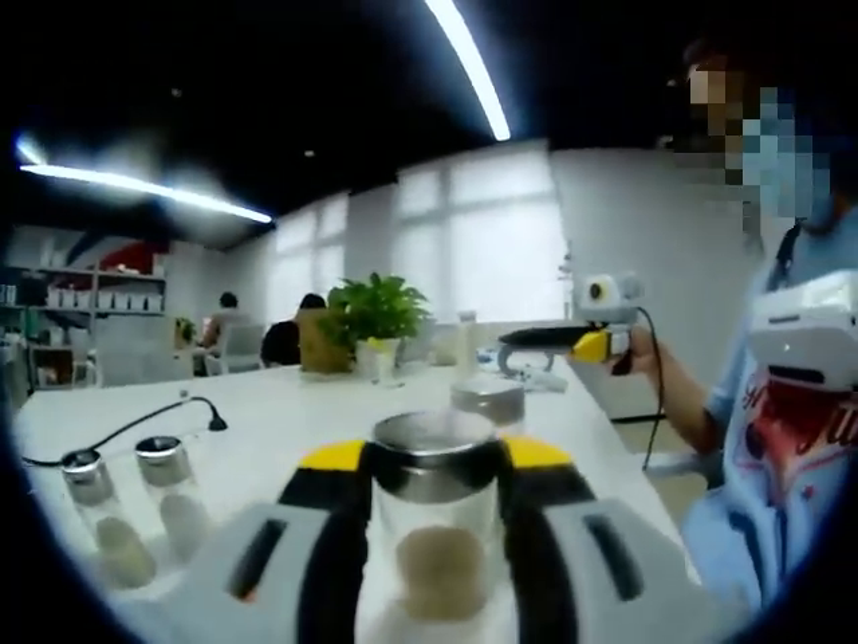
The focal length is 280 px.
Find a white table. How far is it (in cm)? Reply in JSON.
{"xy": [282, 403], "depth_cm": 56.6}
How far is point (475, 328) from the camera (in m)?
1.00
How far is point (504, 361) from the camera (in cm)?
87.0
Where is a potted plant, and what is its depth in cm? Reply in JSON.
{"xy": [376, 318], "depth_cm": 94.9}
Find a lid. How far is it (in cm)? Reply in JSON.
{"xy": [489, 399], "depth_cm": 18.2}
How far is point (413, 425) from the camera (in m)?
0.12
